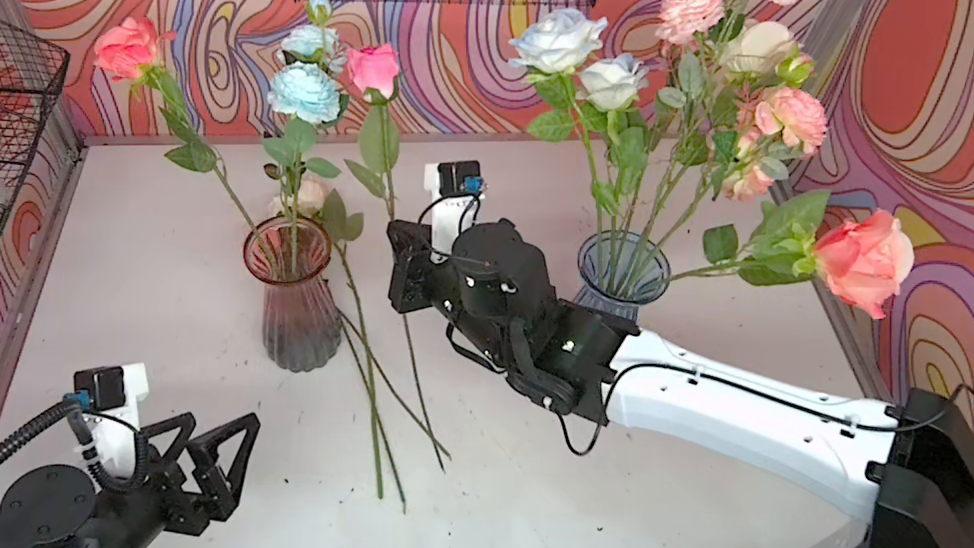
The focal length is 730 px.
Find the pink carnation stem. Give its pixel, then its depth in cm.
(706, 16), 69.9 cm
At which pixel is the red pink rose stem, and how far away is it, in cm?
(127, 49), 73.5 cm
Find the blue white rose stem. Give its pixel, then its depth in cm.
(608, 88), 74.4 cm
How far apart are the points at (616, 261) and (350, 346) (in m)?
0.357
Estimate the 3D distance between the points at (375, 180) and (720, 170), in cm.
34.3
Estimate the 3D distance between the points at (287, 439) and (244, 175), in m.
0.345
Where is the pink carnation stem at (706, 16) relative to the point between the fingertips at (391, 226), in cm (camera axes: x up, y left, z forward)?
20.2, -30.0, -6.8
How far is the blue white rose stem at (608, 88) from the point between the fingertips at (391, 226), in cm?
26.2
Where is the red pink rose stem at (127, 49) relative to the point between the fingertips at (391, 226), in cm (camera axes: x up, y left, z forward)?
17.8, 26.5, -3.2
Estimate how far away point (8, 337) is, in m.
1.047
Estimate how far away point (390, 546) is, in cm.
82.4
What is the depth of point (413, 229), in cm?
71.1
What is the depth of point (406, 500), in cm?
86.2
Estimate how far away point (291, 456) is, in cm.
89.9
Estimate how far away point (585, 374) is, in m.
0.554
